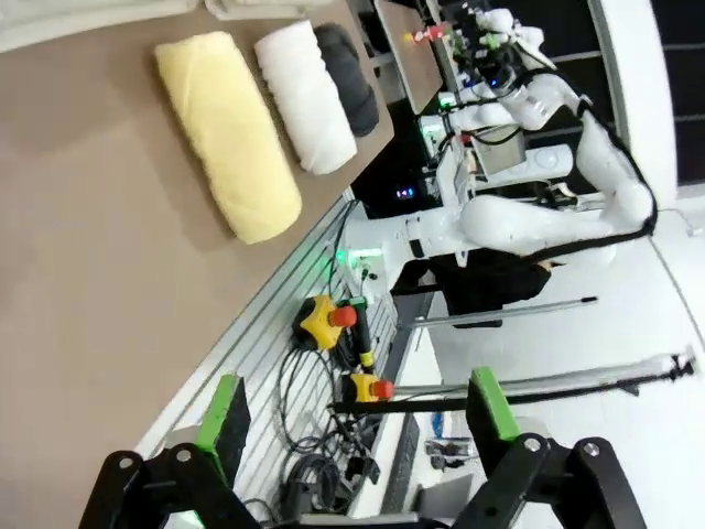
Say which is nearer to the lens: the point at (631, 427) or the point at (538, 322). the point at (631, 427)
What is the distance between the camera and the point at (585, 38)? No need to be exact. 10 feet
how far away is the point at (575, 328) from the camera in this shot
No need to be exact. 9 feet
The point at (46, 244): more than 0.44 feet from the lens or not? yes
